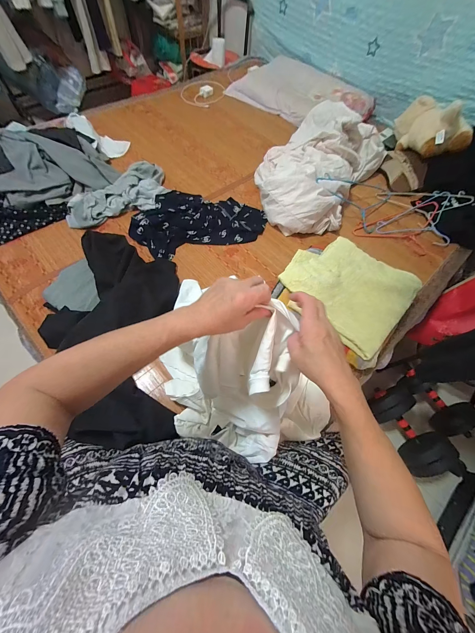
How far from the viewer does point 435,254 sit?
3.042 ft

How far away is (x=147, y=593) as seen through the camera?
0.498 feet

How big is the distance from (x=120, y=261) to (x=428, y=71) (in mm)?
1532

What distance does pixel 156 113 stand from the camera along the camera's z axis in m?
1.252

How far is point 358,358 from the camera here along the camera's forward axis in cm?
67.1

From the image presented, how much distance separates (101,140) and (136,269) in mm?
781

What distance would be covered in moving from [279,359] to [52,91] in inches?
91.63

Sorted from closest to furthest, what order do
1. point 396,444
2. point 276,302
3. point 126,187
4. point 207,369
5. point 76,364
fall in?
point 76,364
point 276,302
point 207,369
point 126,187
point 396,444

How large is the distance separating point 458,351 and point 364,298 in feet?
0.834

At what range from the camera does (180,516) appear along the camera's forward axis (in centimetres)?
20.6

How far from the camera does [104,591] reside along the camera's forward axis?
14.7cm

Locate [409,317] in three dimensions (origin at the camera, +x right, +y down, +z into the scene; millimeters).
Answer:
(559, 4, 787)

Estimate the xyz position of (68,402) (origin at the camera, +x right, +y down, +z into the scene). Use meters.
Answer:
(-0.192, 0.098, 0.274)

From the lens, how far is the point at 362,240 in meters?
0.952

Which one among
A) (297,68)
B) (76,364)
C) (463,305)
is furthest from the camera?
(297,68)

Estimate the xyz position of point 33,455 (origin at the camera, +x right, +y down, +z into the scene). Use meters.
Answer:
(-0.175, 0.119, 0.208)

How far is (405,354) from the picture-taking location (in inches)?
40.17

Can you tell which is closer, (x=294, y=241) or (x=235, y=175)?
(x=294, y=241)

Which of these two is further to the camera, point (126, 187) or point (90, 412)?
point (126, 187)

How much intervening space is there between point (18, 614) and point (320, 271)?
0.768 meters

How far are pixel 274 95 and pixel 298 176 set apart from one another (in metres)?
0.844

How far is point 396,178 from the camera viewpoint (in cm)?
107.5

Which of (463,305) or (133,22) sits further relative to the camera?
(133,22)
